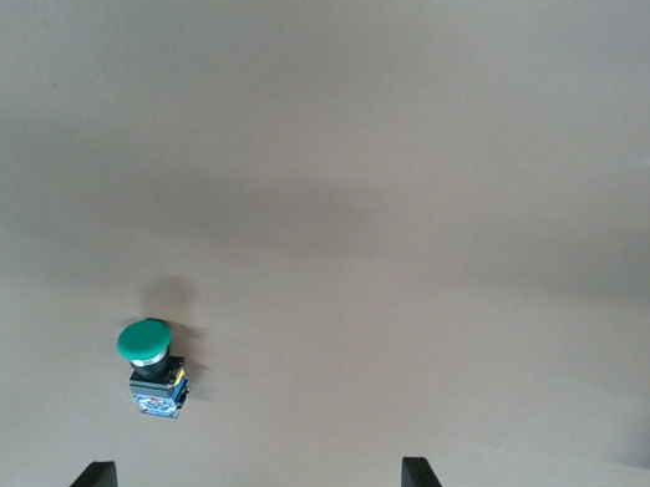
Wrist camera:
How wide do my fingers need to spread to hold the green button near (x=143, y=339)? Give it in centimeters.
3.7 centimeters.
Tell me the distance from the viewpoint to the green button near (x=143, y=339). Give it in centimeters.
34.6 centimeters.
